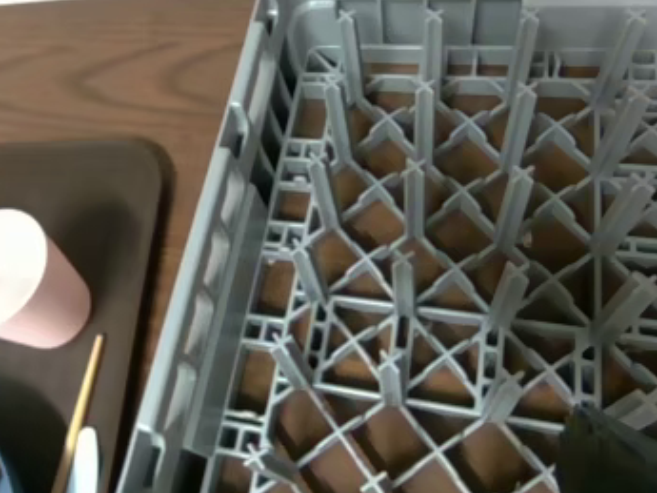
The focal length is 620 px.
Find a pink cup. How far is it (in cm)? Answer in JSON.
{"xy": [10, 259], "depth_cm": 40.9}
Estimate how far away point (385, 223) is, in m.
0.410
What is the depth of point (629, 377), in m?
0.330
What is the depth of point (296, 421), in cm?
37.3
